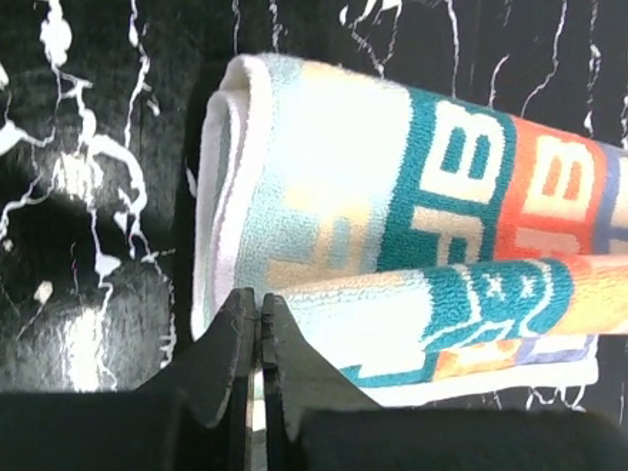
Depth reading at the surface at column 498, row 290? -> 7.5 inches.
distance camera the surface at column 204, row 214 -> 7.3 inches.
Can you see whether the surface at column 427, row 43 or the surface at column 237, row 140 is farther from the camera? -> The surface at column 427, row 43.
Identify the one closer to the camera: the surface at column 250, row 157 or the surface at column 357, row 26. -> The surface at column 250, row 157.
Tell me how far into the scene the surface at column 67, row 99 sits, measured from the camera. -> 6.3 inches.
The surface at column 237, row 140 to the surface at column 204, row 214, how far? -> 1.2 inches.
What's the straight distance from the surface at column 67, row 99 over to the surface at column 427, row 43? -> 5.7 inches.
